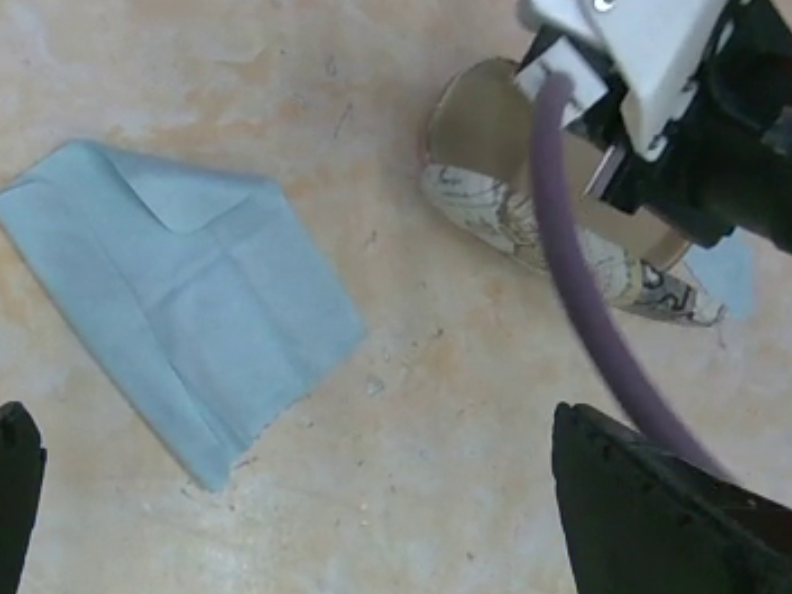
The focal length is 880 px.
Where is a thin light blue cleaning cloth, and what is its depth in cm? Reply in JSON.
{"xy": [182, 270], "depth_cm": 34.9}
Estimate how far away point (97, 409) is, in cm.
32.8
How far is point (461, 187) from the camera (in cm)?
36.2
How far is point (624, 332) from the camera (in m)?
0.46
